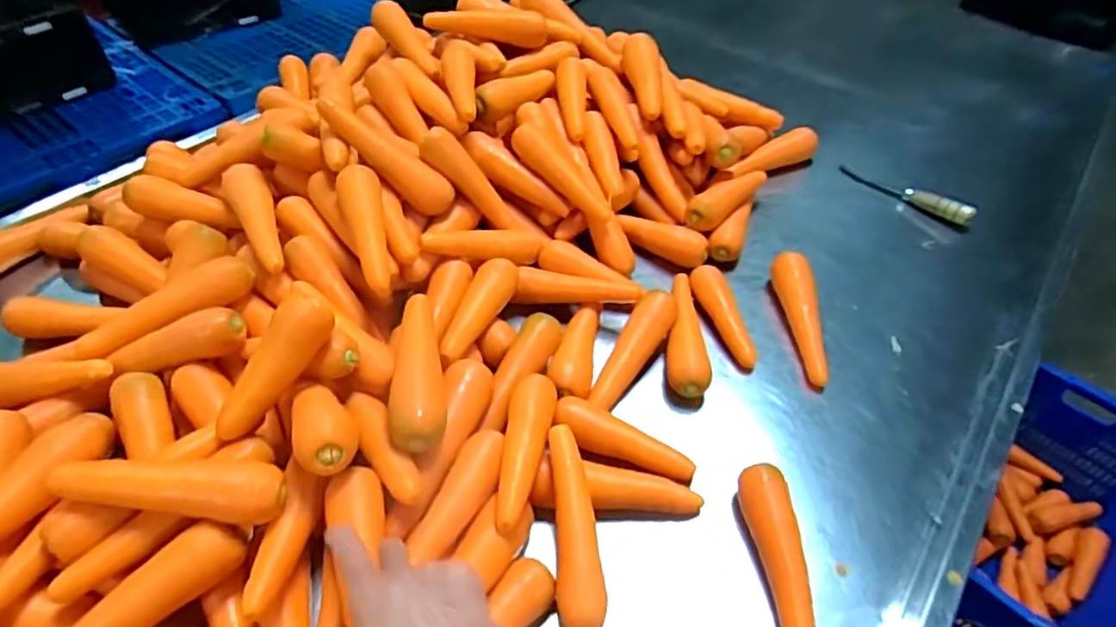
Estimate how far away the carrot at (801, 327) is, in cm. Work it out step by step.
Edge pixels: (782, 252), (826, 386)
True size ≈ 16.6 cm
Size in the image = √((826 - 782)² + (386 - 252)²) = 141 px
Focal length ≈ 630 px
Distance from the camera = focal length · true size / size in the image = 630 · 16.6 / 141 = 74.2 cm
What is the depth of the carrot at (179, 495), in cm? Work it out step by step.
Edge pixels: (46, 486), (283, 495)
True size ≈ 18.5 cm
Size in the image = √((283 - 46)² + (495 - 486)²) = 237 px
Distance from the camera = focal length · true size / size in the image = 630 · 18.5 / 237 = 49.2 cm
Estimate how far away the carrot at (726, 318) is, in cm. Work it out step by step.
Edge pixels: (697, 267), (754, 367)
True size ≈ 13.6 cm
Size in the image = √((754 - 697)² + (367 - 267)²) = 115 px
Distance from the camera = focal length · true size / size in the image = 630 · 13.6 / 115 = 74.5 cm
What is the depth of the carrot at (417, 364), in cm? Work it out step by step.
Edge pixels: (416, 293), (416, 455)
True size ≈ 15.3 cm
Size in the image = 455 - 293 = 162 px
Distance from the camera = focal length · true size / size in the image = 630 · 15.3 / 162 = 59.5 cm
